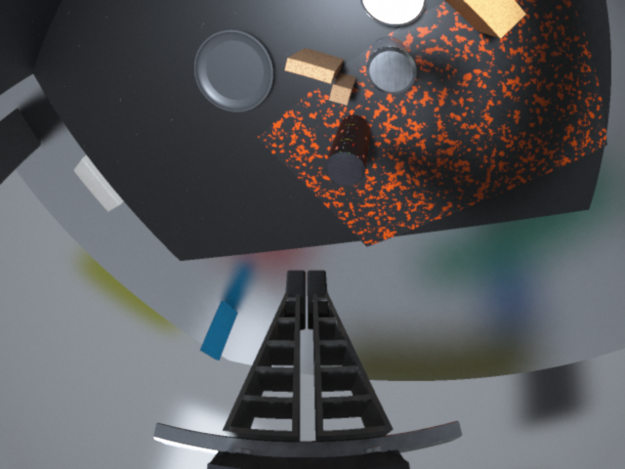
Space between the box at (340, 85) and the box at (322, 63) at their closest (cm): 0.6
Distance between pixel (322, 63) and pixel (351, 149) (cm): 11.9
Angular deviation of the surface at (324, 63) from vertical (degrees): 1
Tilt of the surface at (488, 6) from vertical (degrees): 90
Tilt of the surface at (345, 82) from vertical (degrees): 1
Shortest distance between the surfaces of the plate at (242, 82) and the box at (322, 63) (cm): 4.7
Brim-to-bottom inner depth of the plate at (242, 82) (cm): 0.9
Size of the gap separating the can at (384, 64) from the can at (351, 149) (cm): 8.9
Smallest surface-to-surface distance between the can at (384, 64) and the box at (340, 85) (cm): 3.7
